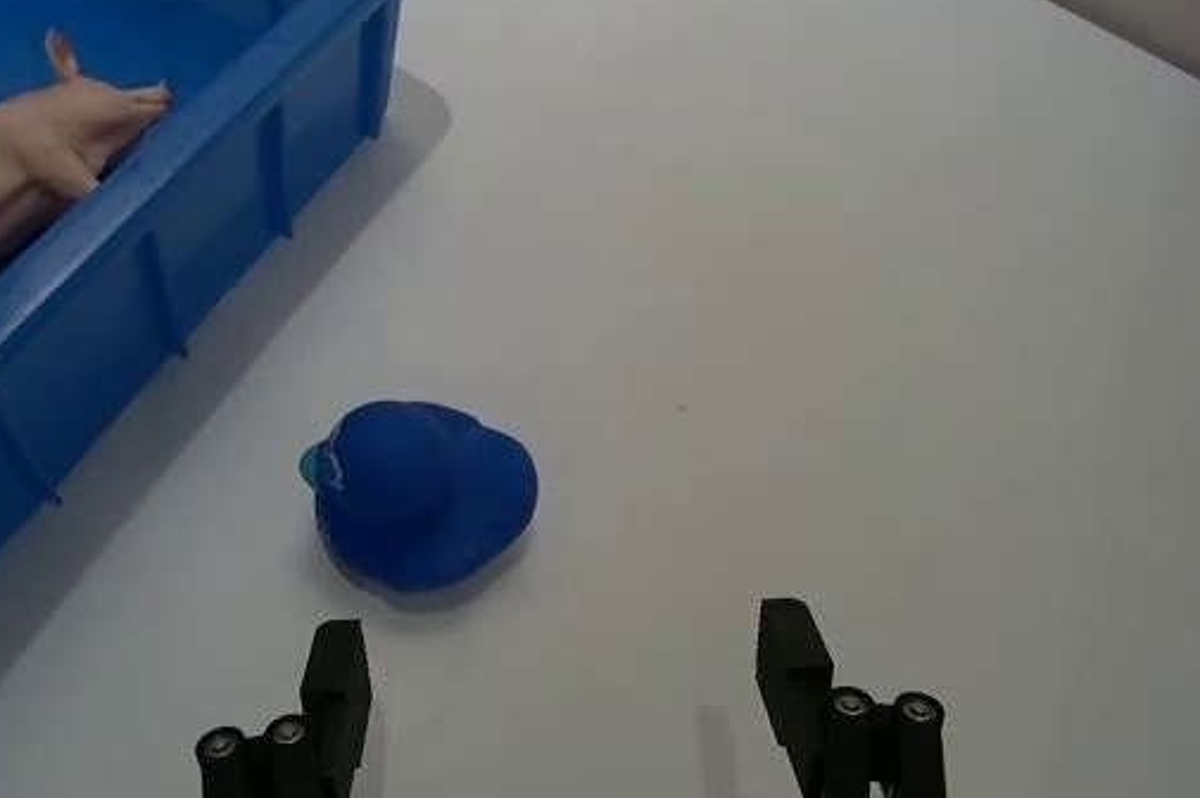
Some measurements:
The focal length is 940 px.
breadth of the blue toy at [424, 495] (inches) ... 2.0
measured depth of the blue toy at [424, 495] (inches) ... 7.8
